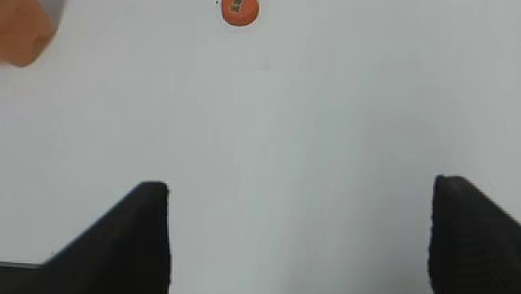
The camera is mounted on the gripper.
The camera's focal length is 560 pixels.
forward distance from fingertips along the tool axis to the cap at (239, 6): 13.1 inches
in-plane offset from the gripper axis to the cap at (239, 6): 1.7 inches to the left, 1.5 inches down
